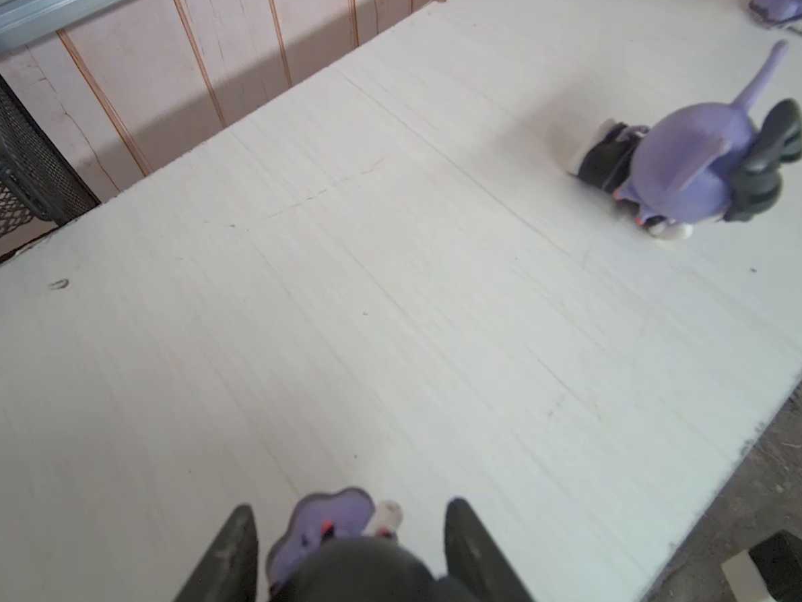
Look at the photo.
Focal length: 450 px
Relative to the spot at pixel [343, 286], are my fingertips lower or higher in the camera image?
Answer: lower
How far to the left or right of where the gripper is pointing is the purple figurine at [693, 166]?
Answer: right by 0.094 meters
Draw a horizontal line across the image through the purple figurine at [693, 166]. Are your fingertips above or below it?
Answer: below
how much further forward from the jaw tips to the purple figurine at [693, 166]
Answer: around 0.060 meters
